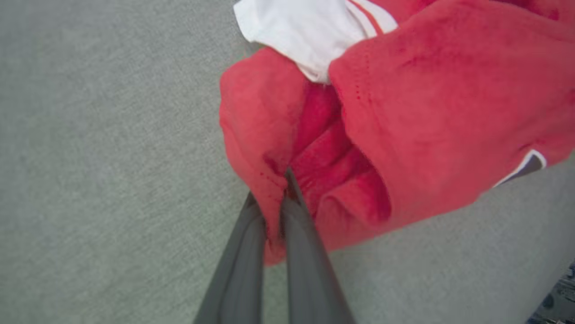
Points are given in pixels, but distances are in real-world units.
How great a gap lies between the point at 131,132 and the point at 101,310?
100mm

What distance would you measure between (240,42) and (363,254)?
16.1cm

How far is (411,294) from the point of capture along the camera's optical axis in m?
0.128

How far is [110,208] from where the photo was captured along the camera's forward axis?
0.123m

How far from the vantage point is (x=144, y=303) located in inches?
4.42

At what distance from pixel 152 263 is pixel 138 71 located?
0.123m

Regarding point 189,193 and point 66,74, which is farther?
point 66,74

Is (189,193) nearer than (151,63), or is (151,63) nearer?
(189,193)

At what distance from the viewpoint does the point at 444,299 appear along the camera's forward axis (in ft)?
0.427

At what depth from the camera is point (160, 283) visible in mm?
115

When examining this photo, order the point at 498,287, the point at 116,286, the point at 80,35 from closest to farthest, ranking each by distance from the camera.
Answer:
1. the point at 116,286
2. the point at 498,287
3. the point at 80,35

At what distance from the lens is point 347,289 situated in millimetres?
124

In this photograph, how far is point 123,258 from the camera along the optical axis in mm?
117

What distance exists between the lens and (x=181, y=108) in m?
0.140

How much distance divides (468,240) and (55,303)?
0.811 ft

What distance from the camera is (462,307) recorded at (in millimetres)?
131

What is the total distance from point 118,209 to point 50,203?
0.043 m

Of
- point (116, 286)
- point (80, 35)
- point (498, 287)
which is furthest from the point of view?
point (80, 35)

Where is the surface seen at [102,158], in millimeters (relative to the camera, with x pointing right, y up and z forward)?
(-112, -2, 130)

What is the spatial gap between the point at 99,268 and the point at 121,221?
1.06 inches

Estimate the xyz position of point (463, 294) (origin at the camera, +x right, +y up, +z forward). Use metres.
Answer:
(0.113, -0.088, 0.132)

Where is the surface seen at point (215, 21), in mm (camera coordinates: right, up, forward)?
(-52, 98, 160)

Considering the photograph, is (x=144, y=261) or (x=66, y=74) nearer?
(x=144, y=261)
